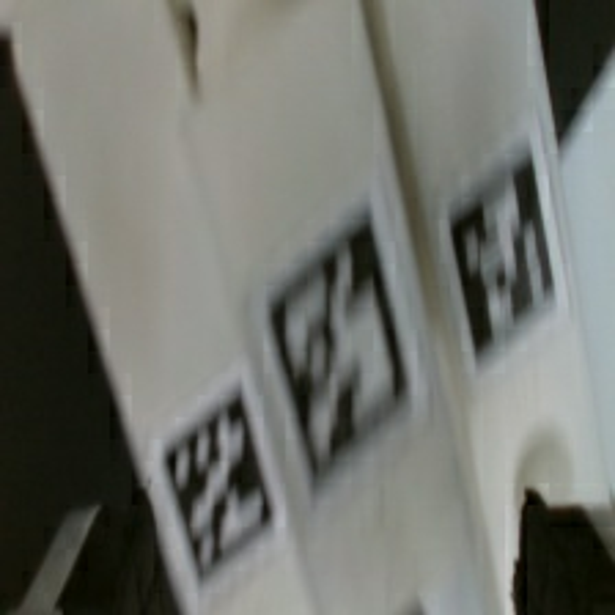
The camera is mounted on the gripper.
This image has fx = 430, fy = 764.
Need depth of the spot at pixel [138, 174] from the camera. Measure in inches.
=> ~3.7 in
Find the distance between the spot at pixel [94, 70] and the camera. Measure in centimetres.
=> ~9.0 cm
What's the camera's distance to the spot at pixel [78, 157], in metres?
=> ~0.092 m
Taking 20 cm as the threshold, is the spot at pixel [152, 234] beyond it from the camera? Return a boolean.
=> false
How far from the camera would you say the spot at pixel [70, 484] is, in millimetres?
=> ~131 mm
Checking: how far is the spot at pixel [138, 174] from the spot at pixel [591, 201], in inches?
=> ~4.9 in
